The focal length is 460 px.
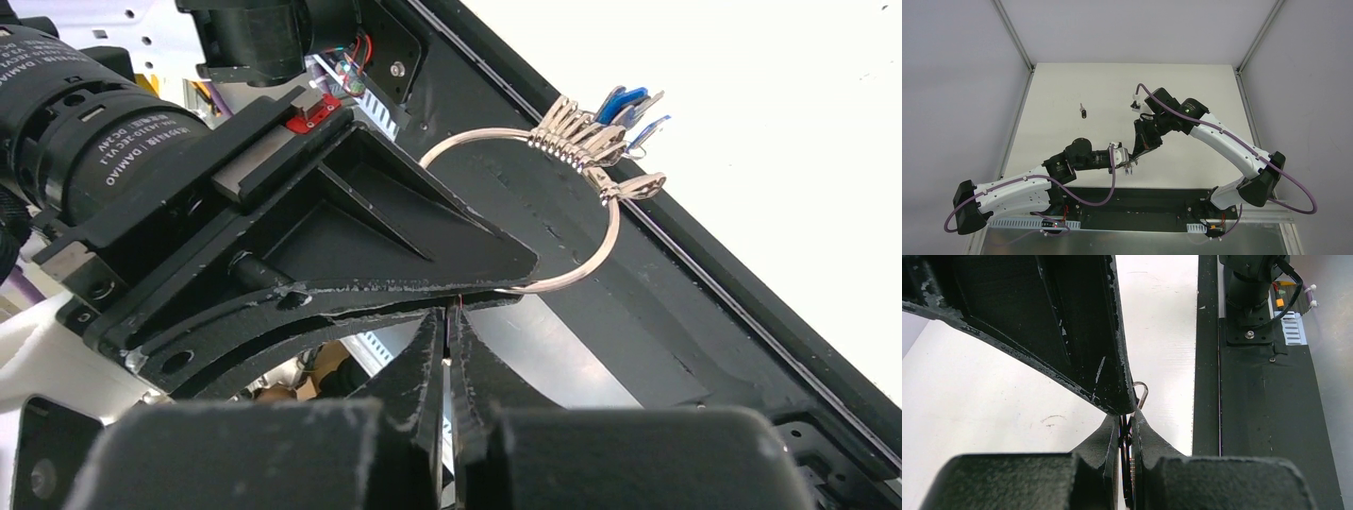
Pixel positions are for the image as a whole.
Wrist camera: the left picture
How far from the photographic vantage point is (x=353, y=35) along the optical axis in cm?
44.2

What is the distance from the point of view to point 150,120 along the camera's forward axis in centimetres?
15.6

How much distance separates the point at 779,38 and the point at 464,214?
0.697 feet

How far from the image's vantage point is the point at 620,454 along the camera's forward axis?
0.100ft

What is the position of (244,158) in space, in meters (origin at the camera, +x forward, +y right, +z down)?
(0.141, -0.064, -0.031)

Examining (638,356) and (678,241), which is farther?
(638,356)

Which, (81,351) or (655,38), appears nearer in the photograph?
(81,351)

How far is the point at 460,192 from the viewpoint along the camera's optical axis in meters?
0.451

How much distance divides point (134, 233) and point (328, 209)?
0.187 ft

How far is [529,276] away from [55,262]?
0.442 feet

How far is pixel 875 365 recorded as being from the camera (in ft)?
0.948

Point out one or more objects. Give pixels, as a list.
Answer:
- keyring [613, 229]

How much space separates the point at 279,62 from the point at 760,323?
1.376 ft

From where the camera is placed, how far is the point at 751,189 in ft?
0.938

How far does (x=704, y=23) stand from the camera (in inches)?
10.32

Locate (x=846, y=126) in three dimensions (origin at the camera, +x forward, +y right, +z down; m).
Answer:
(0.243, 0.211, -0.071)

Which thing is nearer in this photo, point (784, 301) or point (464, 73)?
point (784, 301)

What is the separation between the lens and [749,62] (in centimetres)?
25.7
